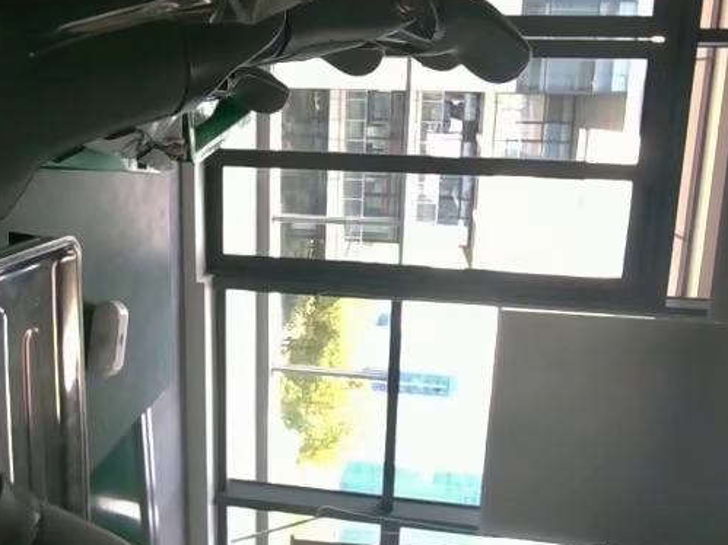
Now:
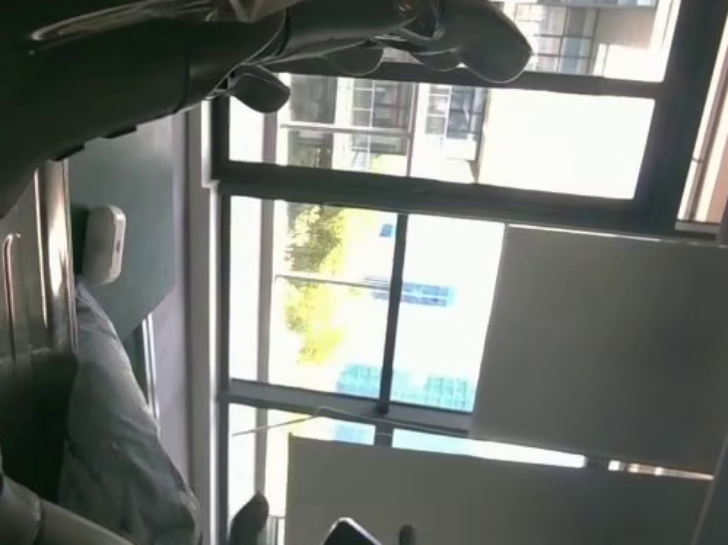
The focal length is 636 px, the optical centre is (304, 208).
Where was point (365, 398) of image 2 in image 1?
[368, 495]
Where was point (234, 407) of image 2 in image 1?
[232, 510]
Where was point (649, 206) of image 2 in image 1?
[639, 284]
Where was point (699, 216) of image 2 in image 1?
[689, 292]
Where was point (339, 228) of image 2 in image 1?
[335, 318]
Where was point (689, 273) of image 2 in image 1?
[685, 350]
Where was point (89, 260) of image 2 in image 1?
[95, 354]
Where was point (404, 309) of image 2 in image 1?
[404, 400]
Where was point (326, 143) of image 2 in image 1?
[318, 234]
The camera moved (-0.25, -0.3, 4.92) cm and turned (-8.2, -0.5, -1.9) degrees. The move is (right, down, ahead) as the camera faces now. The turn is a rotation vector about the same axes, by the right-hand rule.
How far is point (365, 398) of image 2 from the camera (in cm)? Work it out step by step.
Match in image 1: (368, 495)
Lens distortion: small
With the camera's turn undone = (368, 495) rotated by (8.2, 0.5, 1.9) degrees = (363, 394)
Shift in y = 394 − 398 = -4 px, too small to triangulate
Depth by eye ≈ 338.8 cm
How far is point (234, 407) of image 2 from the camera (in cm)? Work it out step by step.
Match in image 1: (232, 510)
Lens distortion: small
With the camera's turn undone = (232, 510) rotated by (8.2, 0.5, 1.9) degrees = (233, 402)
Shift in y = 402 − 407 = -5 px, too small to triangulate
Depth by eye ≈ 350.6 cm
